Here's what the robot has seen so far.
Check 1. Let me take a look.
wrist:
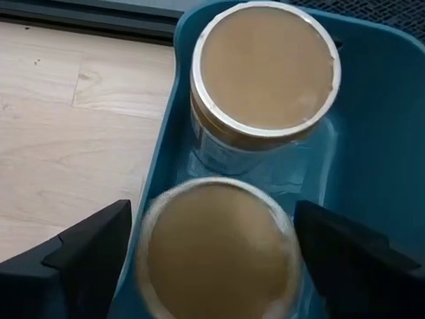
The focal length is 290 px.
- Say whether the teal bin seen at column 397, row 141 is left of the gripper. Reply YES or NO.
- NO.
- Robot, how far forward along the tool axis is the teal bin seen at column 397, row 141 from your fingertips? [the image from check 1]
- 6.6 centimetres.
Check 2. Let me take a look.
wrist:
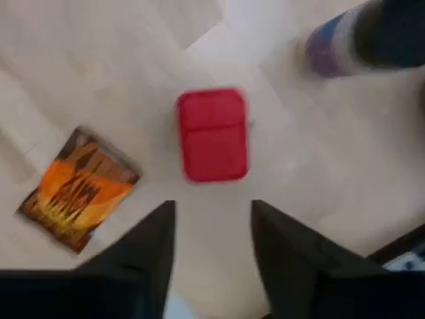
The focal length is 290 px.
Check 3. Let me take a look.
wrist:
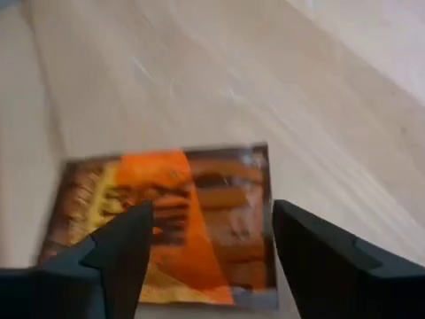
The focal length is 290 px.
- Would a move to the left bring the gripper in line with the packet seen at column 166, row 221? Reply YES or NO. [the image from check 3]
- YES.
